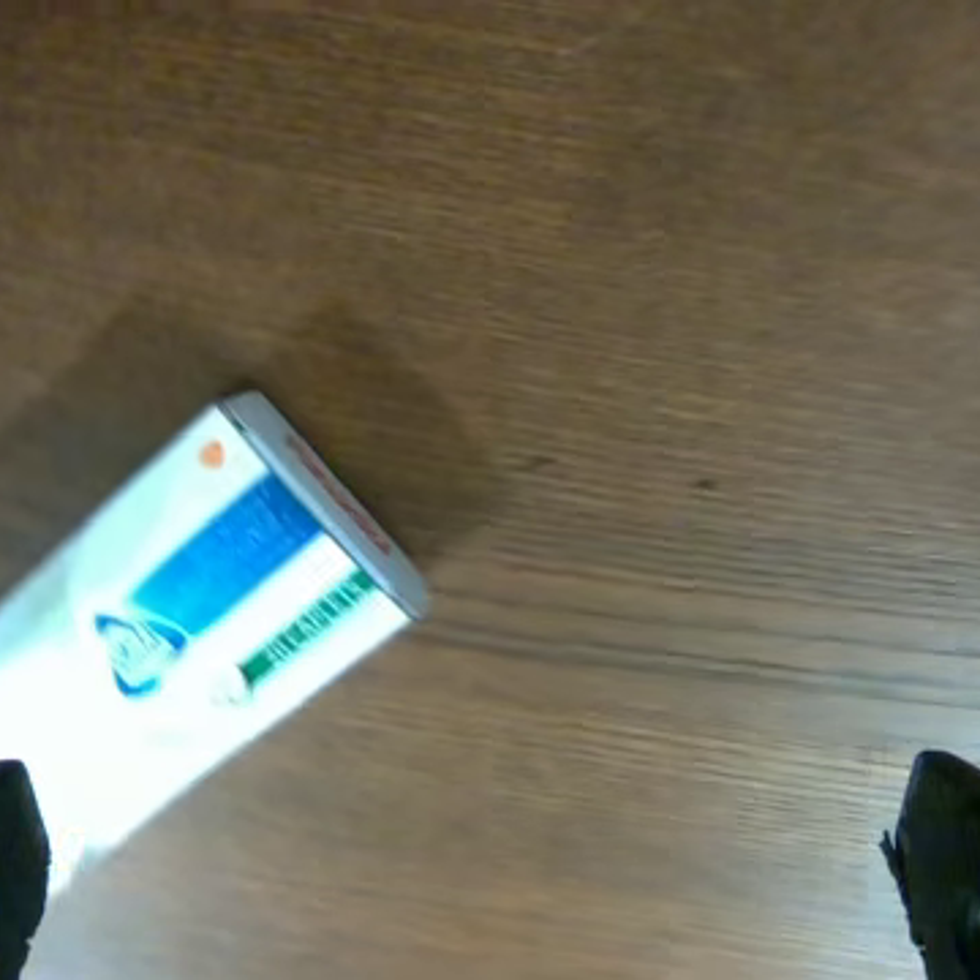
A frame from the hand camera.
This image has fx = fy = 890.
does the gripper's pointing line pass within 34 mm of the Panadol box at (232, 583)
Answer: No.
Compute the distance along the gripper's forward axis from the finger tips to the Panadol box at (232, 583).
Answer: Looks like 0.063 m.
